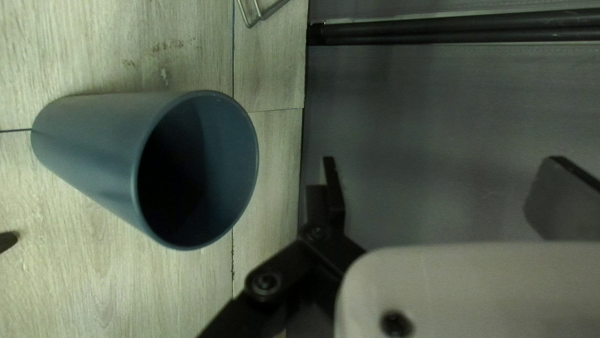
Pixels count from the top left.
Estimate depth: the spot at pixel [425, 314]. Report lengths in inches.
2.7 inches

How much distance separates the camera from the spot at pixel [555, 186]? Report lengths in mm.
134 millimetres

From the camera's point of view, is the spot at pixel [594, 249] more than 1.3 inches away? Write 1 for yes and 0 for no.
1

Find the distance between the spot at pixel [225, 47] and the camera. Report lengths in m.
0.377 metres

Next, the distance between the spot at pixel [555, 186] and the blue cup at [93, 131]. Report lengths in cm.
21.9 centimetres

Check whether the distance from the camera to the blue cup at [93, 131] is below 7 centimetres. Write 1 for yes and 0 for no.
0

